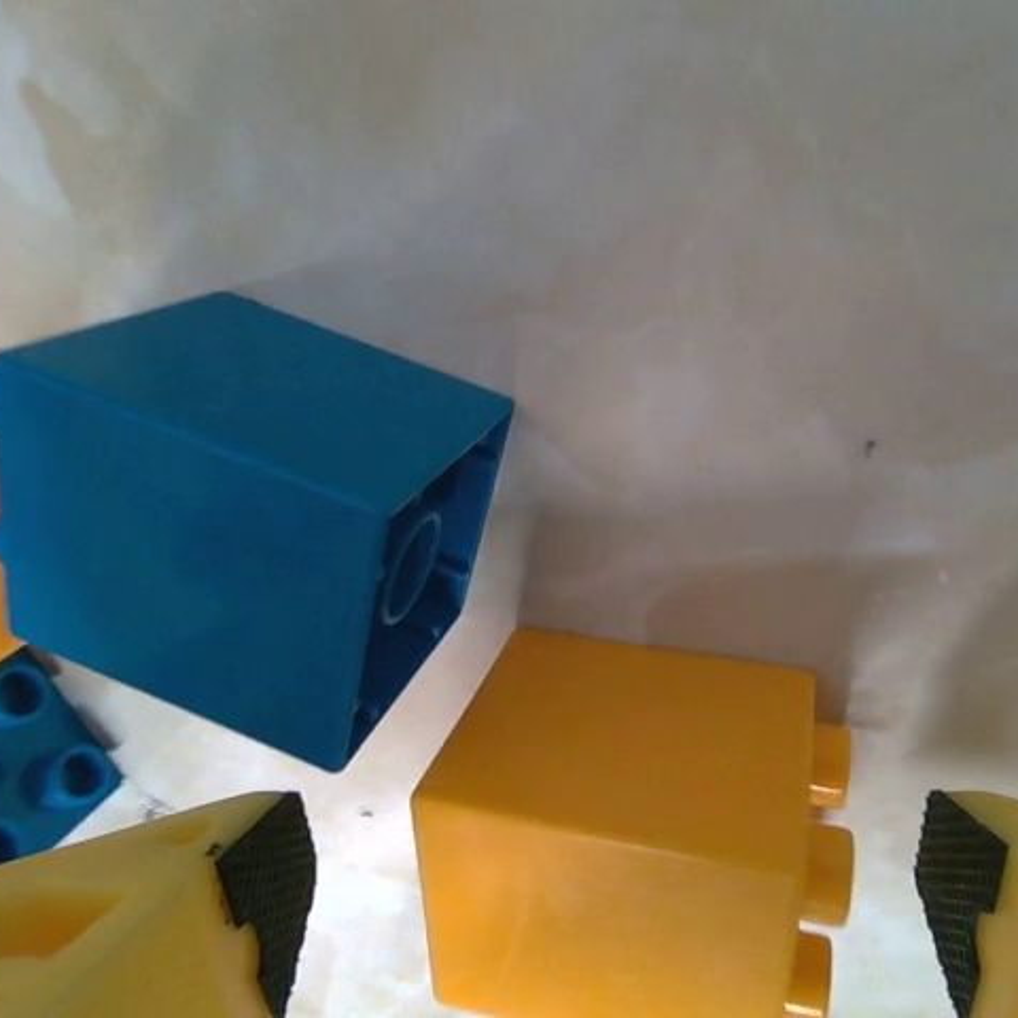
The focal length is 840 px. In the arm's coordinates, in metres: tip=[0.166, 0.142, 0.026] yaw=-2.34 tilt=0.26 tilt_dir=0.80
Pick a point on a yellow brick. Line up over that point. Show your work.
Yellow brick: at (624, 838)
Where the gripper would land: (618, 833)
Error right in the image ≈ 0.003 m
Error up in the image ≈ 0.013 m
Image right, in the arm's axes = (cos(yaw), sin(yaw)) = (cos(-2.34), sin(-2.34)) = (-0.696, -0.718)
Image up, in the arm's axes = (-sin(yaw), cos(yaw)) = (0.718, -0.696)
Move = error right * image right + error up * image up = 0.003 * (-0.696, -0.718) + 0.013 * (0.718, -0.696) = (0.007, -0.011) m
New position = tip + move = (0.166, 0.142) + (0.007, -0.011) = (0.173, 0.131) m
Distance to move = sqrt(0.007^2 + (-0.011)^2) = 0.013 m
Lined up to begin with (within 0.02 m)? 0.013 < 0.02, so yes
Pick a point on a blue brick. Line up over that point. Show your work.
Blue brick: at (232, 552)
Where the gripper would land: (618, 833)
Error right in the image ≈ -0.032 m
Error up in the image ≈ 0.039 m
Image right, in the arm's axes = (cos(yaw), sin(yaw)) = (cos(-2.34), sin(-2.34)) = (-0.696, -0.718)
Image up, in the arm's axes = (-sin(yaw), cos(yaw)) = (0.718, -0.696)
Move = error right * image right + error up * image up = -0.032 * (-0.696, -0.718) + 0.039 * (0.718, -0.696) = (0.050, -0.004) m
New position = tip + move = (0.166, 0.142) + (0.050, -0.004) = (0.216, 0.138) m
Distance to move = sqrt(0.050^2 + (-0.004)^2) = 0.050 m
Lined up to begin with (within 0.02 m)? 0.050 >= 0.02, so no
